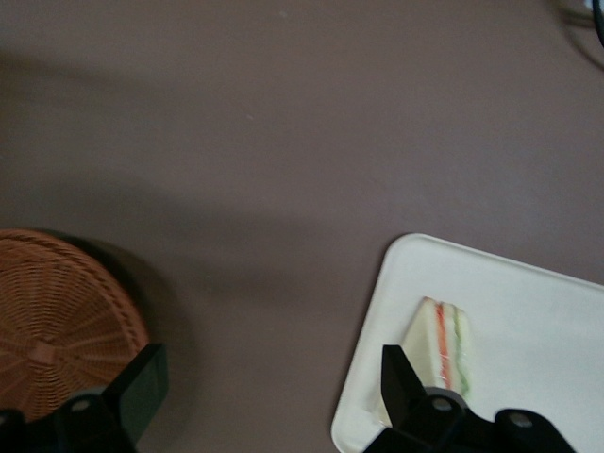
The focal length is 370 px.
**please estimate depth for the spot at (285, 14)**
38.4 centimetres.

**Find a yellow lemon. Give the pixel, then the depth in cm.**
This photo doesn't show any yellow lemon.

**Does the basket lie beyond 25 centimetres of the camera?**
Yes.

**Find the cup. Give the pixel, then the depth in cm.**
I'd need a view that shows the cup, and this one doesn't.

**I want to know how far the spot at (68, 154) is from the camera.**
41.6 centimetres.

**Is a sandwich visible?**
Yes.

